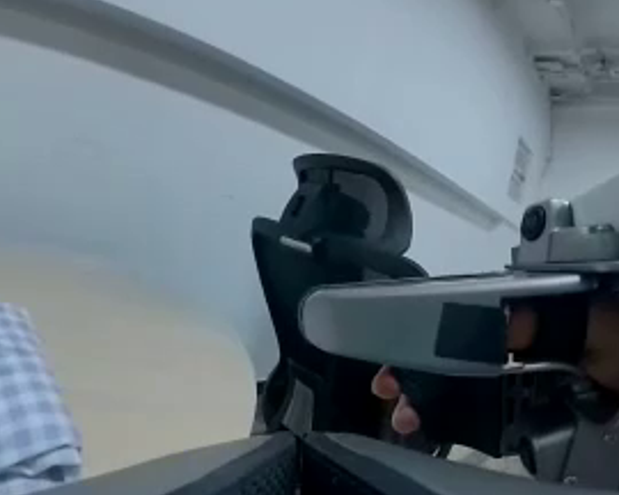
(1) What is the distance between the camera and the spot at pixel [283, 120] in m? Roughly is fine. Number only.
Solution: 1.5
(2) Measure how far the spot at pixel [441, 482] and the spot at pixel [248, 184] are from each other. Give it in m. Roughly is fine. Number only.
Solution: 1.5
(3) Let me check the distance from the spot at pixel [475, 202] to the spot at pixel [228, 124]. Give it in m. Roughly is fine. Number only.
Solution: 2.1
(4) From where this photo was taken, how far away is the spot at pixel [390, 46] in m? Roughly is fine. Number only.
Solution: 1.7
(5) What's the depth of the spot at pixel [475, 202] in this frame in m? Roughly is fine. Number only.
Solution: 2.6
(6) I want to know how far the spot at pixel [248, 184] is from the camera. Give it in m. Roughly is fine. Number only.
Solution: 1.5
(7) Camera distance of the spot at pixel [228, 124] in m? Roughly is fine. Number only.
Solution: 1.4
